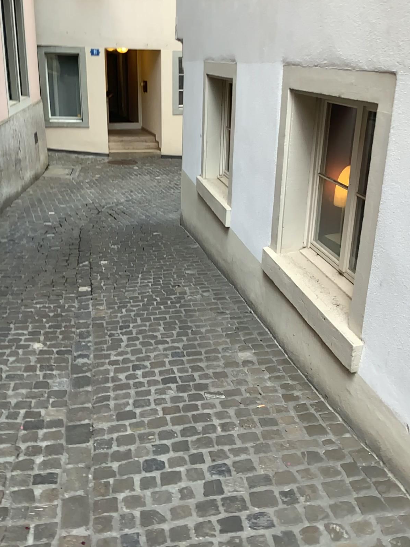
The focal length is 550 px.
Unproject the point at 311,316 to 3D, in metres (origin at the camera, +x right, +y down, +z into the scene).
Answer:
(0.58, 0.23, 3.00)

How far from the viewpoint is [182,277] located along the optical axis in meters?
4.77

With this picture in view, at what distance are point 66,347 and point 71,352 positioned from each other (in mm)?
86

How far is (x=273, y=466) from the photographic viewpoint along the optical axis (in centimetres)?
234

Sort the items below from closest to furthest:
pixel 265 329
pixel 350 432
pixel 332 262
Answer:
pixel 350 432 < pixel 332 262 < pixel 265 329

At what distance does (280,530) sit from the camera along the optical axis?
2.01 meters

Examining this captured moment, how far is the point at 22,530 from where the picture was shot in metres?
2.03

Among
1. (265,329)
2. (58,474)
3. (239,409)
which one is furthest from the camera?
(265,329)

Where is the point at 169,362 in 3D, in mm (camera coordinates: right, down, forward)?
(-210, 529, 3286)

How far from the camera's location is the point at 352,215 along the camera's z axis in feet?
10.3

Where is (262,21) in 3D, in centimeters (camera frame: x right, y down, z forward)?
(38, -166, 354)

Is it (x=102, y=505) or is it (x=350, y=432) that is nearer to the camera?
(x=102, y=505)

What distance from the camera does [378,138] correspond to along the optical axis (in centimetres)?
225

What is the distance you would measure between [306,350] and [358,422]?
2.02ft

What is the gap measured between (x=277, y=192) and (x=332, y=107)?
2.03ft

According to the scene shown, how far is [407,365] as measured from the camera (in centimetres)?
212

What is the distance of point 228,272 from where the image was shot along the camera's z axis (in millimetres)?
4689

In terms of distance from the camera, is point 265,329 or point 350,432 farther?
point 265,329

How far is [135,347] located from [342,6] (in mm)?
2254

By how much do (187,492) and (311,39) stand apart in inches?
88.9

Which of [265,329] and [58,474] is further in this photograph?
[265,329]

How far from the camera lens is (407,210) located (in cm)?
208

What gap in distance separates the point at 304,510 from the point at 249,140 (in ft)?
8.69
